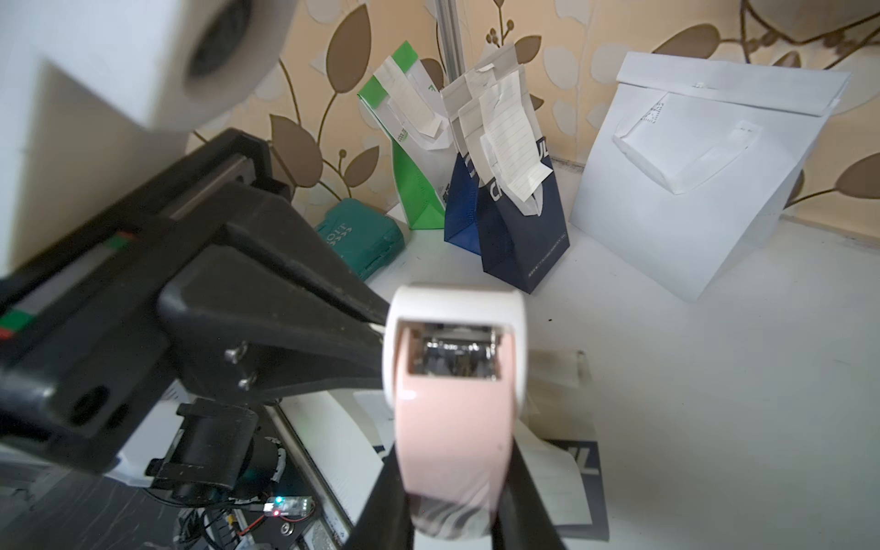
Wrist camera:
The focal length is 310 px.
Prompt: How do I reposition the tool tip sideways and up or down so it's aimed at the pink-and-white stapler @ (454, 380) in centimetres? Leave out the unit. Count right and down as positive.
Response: [0.1, -3.9]

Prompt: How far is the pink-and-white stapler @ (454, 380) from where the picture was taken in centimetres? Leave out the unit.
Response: 6.5

